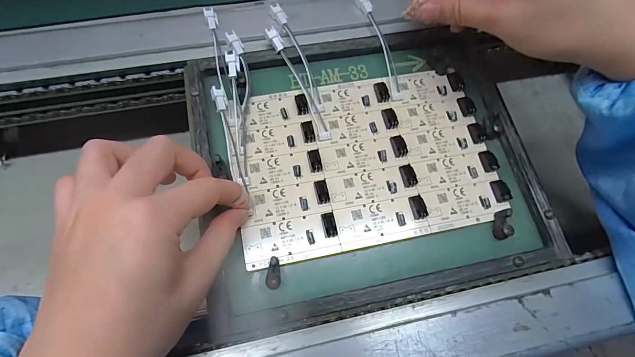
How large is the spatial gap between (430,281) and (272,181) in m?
0.127

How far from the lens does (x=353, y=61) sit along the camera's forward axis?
0.279 metres

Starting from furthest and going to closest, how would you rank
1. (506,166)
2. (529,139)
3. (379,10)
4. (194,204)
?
(529,139)
(379,10)
(506,166)
(194,204)

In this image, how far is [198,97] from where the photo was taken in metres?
0.246

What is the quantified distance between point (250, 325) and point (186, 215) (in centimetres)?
8.4

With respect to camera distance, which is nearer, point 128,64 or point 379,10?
point 128,64

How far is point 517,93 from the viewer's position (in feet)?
1.353

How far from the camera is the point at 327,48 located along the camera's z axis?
0.269 metres

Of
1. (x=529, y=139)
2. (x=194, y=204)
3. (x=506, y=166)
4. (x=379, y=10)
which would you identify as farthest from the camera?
(x=529, y=139)

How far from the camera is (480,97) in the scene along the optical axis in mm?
275

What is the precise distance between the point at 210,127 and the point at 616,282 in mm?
300

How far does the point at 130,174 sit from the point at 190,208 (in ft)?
0.110

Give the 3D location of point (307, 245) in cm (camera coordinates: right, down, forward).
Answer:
(-0.7, 4.6, 22.6)

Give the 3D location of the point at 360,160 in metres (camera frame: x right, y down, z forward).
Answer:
(0.032, -0.014, 0.249)

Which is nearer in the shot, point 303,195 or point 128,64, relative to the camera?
point 303,195

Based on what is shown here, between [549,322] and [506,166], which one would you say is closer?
[549,322]

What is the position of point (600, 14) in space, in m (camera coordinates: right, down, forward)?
(0.150, -0.087, 0.178)

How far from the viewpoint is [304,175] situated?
9.49 inches

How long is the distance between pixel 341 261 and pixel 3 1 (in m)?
0.343

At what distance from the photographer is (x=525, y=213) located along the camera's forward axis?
0.248 meters

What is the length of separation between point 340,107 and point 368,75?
40 millimetres

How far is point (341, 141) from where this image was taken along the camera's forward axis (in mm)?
253

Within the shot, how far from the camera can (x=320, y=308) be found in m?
0.205
